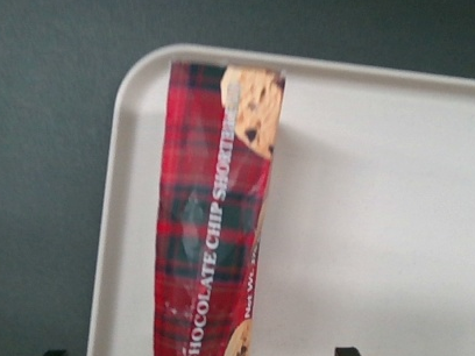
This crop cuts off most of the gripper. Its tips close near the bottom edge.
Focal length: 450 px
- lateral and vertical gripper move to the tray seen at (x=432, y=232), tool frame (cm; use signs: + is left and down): (-11.6, -2.7)
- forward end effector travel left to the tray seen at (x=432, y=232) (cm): 7.5
